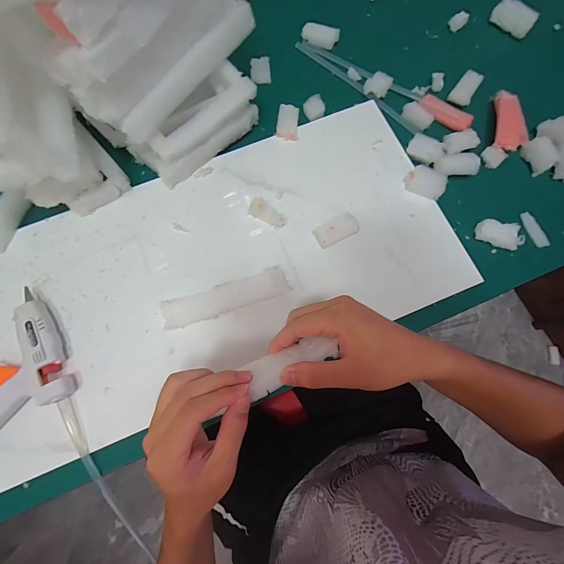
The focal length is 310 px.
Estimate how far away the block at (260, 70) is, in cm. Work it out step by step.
Endpoints: (261, 56), (261, 84)
Real size ≈ 4.3 cm
Apparent size = 84 - 56 = 28 px
Distance = focal length * real size / apparent size = 310 * 4.3 / 28 = 47.6 cm
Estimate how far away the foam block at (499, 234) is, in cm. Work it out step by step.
Endpoints: (474, 230), (525, 239)
Real size ≈ 6.7 cm
Apparent size = sqrt((525 - 474)^2 + (239 - 230)^2) = 52 px
Distance = focal length * real size / apparent size = 310 * 6.7 / 52 = 39.9 cm
